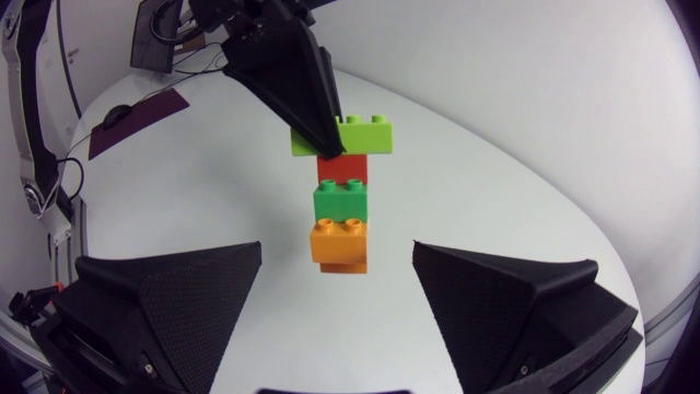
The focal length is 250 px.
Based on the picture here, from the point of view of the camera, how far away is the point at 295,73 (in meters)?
0.126

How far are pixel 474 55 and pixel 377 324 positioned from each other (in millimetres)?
623

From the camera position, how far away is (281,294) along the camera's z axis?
26.7cm

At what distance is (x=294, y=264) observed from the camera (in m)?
0.299

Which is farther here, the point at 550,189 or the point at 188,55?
the point at 188,55

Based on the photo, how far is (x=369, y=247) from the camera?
0.326 metres

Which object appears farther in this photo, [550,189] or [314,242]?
[550,189]

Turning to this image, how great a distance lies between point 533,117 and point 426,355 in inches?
22.60

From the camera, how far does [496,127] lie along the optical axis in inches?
21.96

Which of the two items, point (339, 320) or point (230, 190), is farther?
point (230, 190)

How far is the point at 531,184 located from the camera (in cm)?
46.5

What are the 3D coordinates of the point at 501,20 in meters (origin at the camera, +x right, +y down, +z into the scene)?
(0.380, -0.387, 0.400)

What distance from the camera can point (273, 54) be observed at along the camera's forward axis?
113 mm

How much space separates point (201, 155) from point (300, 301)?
34.4 centimetres

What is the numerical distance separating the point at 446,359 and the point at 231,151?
0.491 m

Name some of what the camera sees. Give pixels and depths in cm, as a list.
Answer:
- red brick (343, 170): 15.5 cm
- orange brick (339, 243): 13.0 cm
- green brick (343, 201): 14.1 cm

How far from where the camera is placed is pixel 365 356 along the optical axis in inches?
8.70

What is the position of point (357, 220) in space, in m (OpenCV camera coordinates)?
(0.009, 0.020, 0.138)
